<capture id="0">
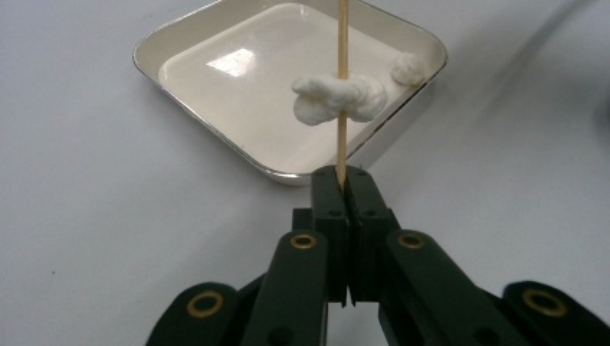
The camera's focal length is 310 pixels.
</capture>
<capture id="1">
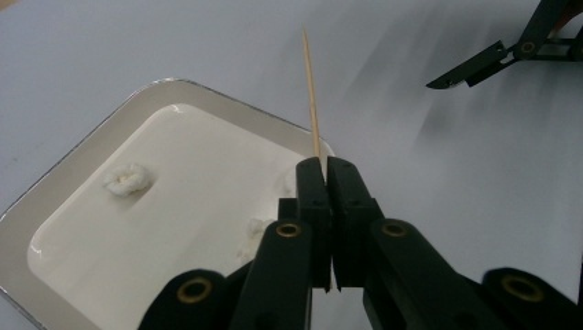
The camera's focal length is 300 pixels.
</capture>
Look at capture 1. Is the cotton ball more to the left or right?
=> left
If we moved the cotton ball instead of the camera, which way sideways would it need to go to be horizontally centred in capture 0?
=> left
